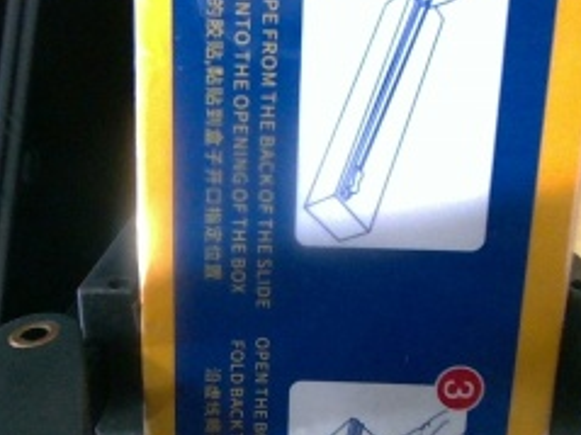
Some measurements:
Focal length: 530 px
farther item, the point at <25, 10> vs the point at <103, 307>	the point at <25, 10>
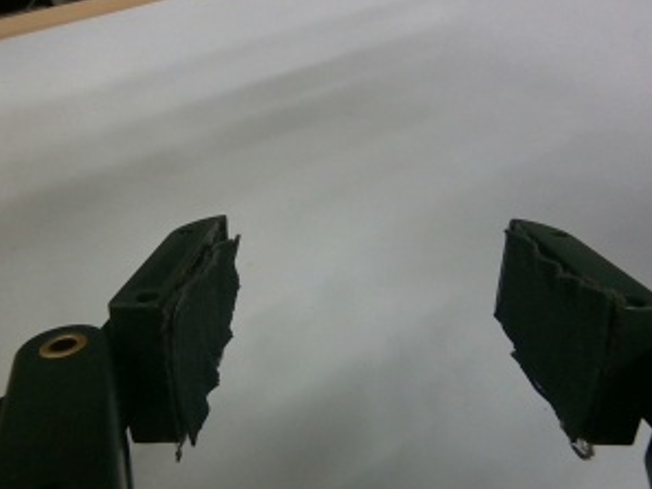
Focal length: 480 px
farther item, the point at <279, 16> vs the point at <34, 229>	the point at <279, 16>
